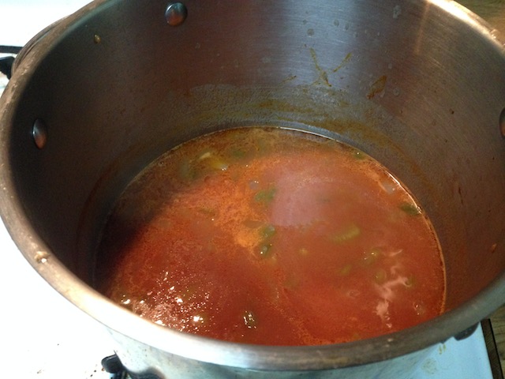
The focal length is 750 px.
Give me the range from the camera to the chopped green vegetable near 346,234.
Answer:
Roughly 54.9 cm.
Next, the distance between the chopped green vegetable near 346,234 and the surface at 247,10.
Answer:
Roughly 18.2 cm.
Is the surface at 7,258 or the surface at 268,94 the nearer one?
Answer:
The surface at 7,258.
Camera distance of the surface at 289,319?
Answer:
Roughly 49.5 cm.
